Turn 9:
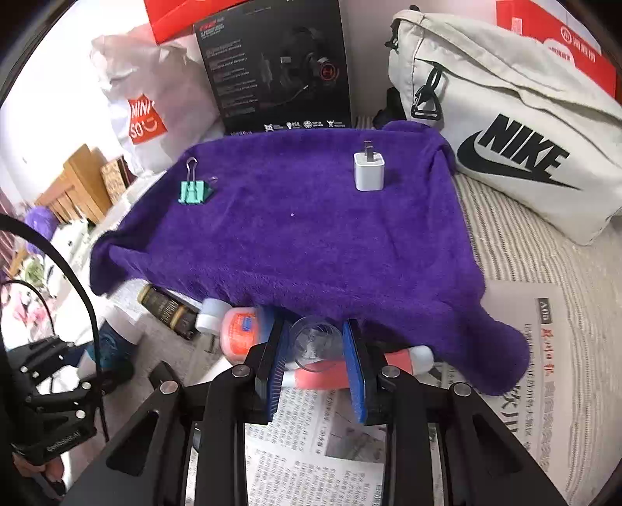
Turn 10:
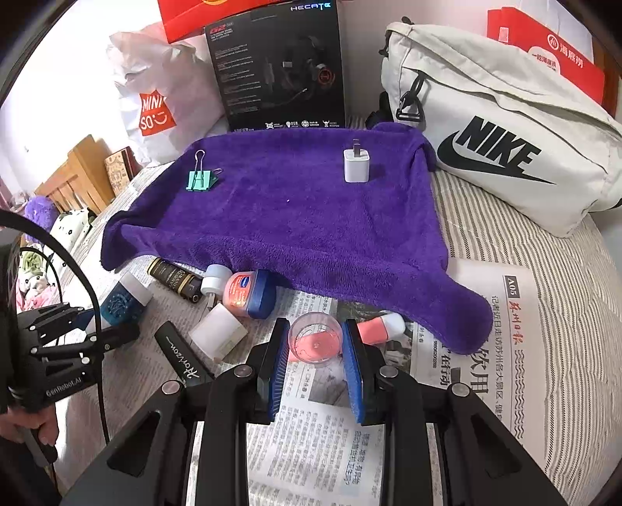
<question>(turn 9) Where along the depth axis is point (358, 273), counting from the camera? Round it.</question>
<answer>Approximately 16 centimeters.</answer>
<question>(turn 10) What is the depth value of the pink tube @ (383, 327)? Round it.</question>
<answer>Approximately 14 centimeters.</answer>
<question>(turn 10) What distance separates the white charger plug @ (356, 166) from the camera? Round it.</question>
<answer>Approximately 23 centimeters.</answer>
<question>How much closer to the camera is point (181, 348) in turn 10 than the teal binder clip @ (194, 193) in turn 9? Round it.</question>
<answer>10 centimeters.</answer>
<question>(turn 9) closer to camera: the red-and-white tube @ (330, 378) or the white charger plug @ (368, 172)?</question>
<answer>The red-and-white tube.</answer>
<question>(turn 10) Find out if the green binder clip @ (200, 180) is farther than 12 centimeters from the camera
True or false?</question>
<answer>True.</answer>
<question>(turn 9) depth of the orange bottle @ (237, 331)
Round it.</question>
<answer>Approximately 13 centimeters.</answer>
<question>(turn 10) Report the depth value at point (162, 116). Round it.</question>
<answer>Approximately 28 centimeters.</answer>
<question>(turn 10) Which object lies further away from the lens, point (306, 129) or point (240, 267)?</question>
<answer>Point (306, 129).</answer>
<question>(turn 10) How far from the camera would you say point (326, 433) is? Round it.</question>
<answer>Approximately 12 centimeters.</answer>
